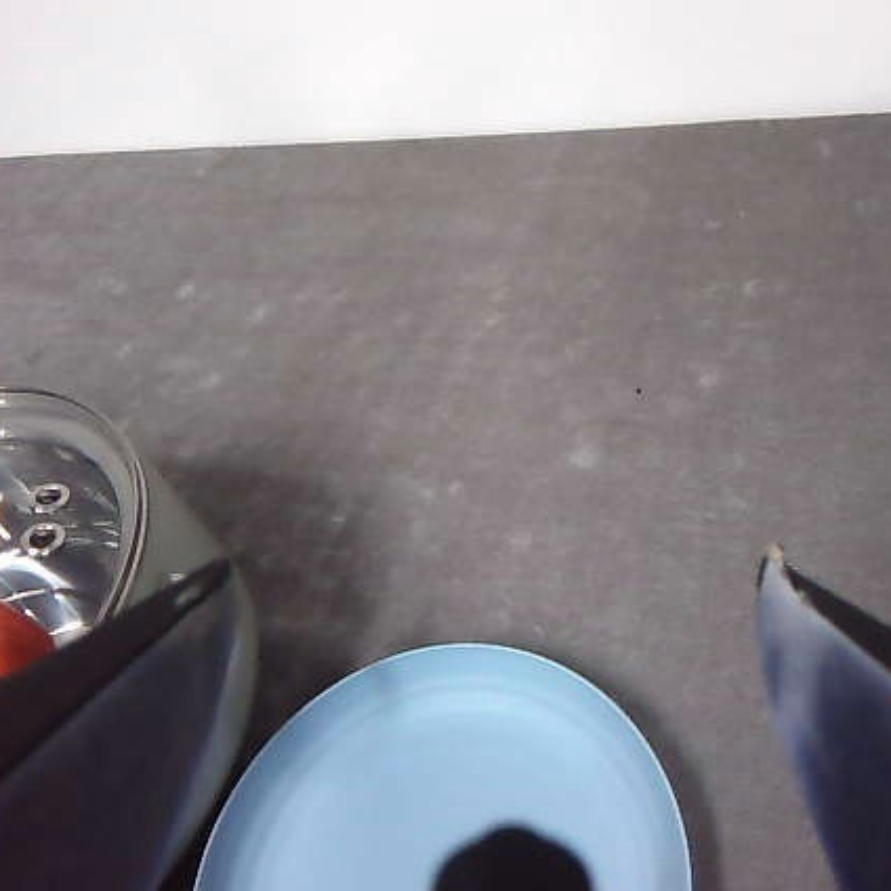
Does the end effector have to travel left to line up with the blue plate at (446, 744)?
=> Yes
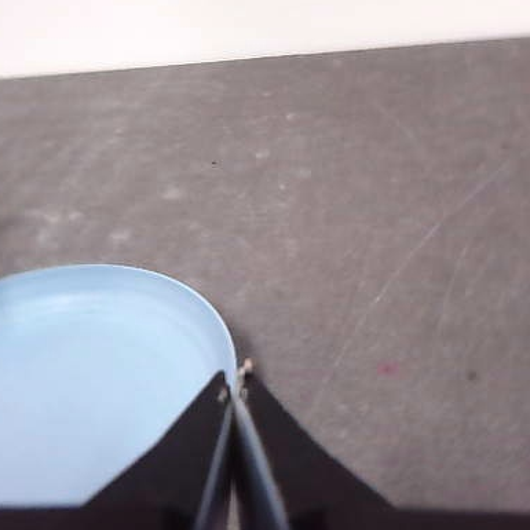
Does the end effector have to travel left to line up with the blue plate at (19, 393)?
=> Yes
